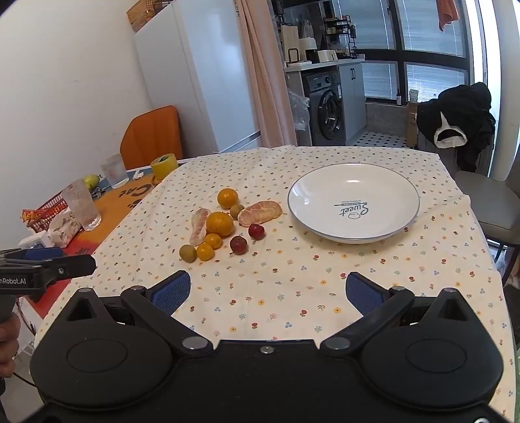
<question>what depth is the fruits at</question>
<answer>36.9 centimetres</answer>
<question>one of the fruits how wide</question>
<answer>4.5 centimetres</answer>
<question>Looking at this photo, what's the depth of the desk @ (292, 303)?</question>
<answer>26.3 centimetres</answer>
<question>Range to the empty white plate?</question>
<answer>38.2 centimetres</answer>
